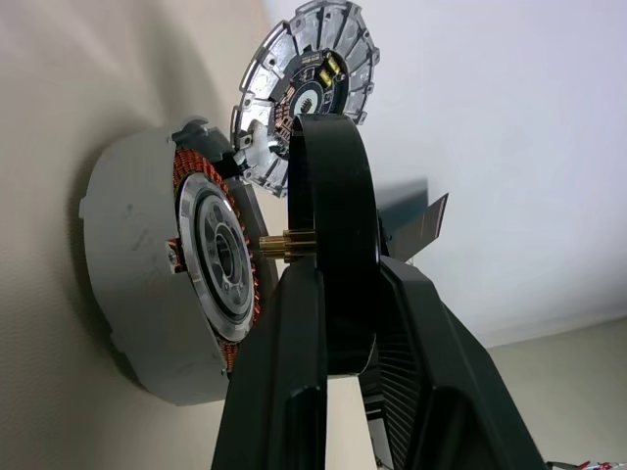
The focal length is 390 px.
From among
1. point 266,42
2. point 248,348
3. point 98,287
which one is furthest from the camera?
point 266,42

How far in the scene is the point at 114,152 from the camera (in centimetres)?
10.9

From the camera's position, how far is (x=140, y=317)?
0.10 meters

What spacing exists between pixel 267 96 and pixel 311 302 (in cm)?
11.0

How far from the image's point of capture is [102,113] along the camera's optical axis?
12.9 centimetres

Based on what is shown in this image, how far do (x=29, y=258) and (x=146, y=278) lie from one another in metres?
0.03

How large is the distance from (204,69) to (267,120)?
0.12 metres

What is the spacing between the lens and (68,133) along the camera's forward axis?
11.0 centimetres

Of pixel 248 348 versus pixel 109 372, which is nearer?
pixel 248 348

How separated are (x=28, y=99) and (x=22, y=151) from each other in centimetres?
1.6

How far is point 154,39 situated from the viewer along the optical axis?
187mm

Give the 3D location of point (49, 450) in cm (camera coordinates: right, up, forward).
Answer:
(-5.6, -4.5, 8.1)

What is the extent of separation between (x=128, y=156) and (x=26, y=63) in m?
0.04

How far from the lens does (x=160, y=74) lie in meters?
0.18

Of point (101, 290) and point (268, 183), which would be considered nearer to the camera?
point (101, 290)

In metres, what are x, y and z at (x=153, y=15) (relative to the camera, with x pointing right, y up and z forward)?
(-0.081, 0.113, 0.191)

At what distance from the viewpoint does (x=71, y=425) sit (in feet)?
0.29

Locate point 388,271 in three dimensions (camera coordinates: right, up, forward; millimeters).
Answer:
(16, -7, 81)

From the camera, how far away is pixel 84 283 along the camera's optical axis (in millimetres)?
103

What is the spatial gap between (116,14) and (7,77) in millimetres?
81

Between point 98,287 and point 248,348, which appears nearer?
point 248,348

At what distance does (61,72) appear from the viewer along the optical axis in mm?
113

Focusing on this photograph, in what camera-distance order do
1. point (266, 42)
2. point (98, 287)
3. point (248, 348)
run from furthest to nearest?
point (266, 42), point (98, 287), point (248, 348)
